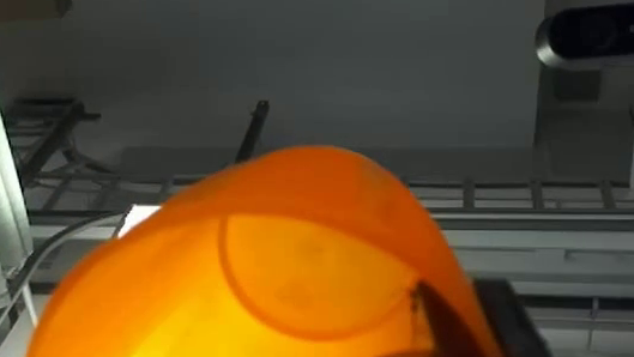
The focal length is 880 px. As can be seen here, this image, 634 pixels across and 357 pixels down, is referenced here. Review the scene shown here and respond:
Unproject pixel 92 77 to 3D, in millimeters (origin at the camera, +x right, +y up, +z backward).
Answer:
(-1110, 499, -4356)

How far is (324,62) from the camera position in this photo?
13.702 feet

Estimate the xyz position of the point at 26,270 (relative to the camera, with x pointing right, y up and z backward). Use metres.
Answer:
(-0.923, -0.293, -2.767)

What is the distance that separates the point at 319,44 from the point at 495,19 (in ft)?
2.645

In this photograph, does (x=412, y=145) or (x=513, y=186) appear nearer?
(x=513, y=186)

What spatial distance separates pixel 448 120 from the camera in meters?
4.199

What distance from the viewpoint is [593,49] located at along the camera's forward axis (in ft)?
1.600

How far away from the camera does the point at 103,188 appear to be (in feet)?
12.041

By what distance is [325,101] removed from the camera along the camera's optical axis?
4.251 metres

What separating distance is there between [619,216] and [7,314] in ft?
6.458

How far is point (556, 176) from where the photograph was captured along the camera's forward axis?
365.1cm

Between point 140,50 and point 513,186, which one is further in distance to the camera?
point 140,50

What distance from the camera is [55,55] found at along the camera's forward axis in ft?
14.227

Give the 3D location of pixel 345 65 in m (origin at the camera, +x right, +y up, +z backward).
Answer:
(0.133, 0.530, -4.167)

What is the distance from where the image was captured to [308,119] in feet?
14.087

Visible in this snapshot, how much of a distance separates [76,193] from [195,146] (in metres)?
0.847

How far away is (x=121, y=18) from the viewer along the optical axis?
13.856ft

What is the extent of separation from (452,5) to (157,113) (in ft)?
4.993

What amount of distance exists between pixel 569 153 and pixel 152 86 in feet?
6.541

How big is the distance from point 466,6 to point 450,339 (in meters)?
3.975
